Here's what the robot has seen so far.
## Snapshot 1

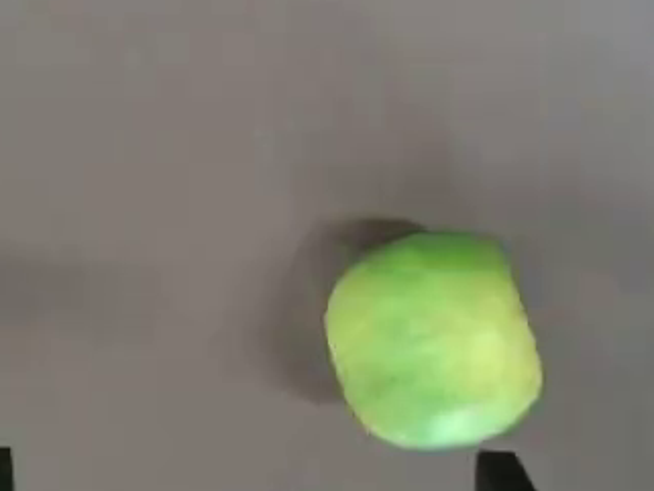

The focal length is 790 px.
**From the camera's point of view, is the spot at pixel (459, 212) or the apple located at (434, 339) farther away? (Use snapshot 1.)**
the spot at pixel (459, 212)

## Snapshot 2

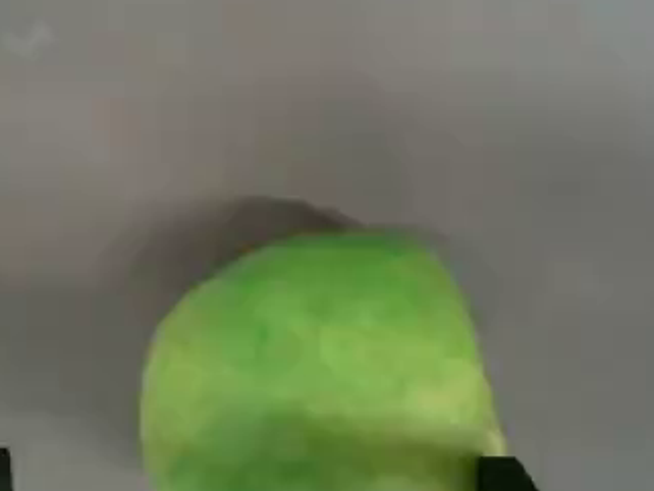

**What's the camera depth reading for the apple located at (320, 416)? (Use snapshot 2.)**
0.138 m

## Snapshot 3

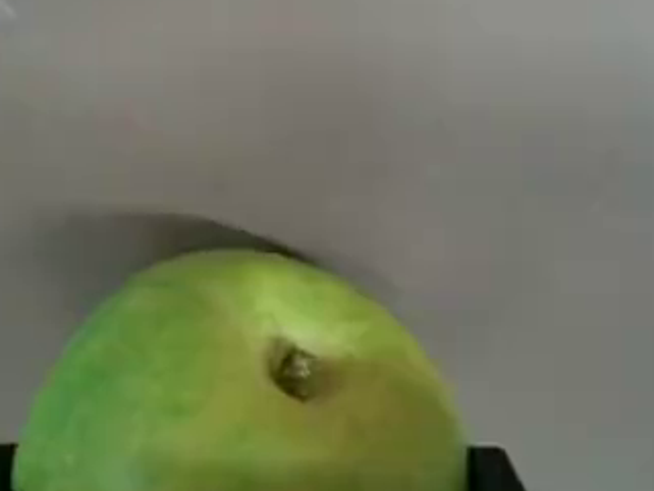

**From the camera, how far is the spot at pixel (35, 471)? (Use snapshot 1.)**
0.339 m

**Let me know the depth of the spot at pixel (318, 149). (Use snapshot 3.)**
0.164 m

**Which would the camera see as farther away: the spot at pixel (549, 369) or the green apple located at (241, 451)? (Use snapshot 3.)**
the spot at pixel (549, 369)

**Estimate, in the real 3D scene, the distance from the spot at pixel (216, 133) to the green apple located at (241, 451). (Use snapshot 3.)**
0.069 m

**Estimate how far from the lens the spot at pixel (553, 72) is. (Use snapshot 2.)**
0.193 m

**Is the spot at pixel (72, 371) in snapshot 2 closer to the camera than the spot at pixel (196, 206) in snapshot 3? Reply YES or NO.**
NO

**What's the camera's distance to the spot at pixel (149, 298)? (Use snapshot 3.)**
0.135 m

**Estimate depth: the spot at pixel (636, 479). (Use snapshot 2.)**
0.240 m

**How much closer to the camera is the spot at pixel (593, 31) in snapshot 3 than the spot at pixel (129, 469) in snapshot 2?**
0.059 m

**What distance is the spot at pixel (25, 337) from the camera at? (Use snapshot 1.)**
0.322 m

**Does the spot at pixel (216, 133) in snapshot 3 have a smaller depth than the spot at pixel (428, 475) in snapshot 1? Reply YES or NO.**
YES

